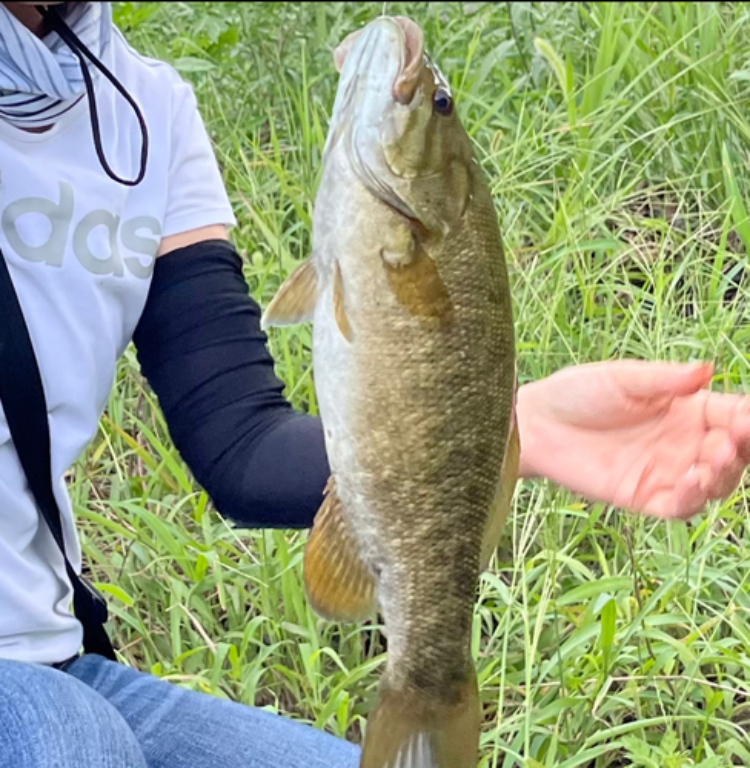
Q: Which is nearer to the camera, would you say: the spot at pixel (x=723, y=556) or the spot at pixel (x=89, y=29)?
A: The spot at pixel (x=89, y=29) is nearer.
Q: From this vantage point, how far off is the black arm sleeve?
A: I'd estimate 110.5 cm.
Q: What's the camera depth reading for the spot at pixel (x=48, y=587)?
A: 105.9 cm from the camera.
